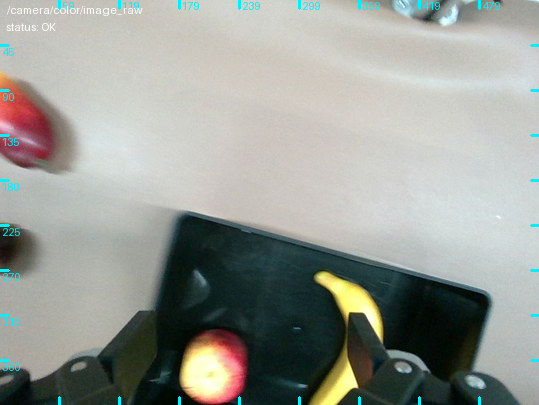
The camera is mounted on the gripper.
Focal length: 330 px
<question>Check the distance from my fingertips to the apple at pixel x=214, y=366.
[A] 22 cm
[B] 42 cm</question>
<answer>A</answer>
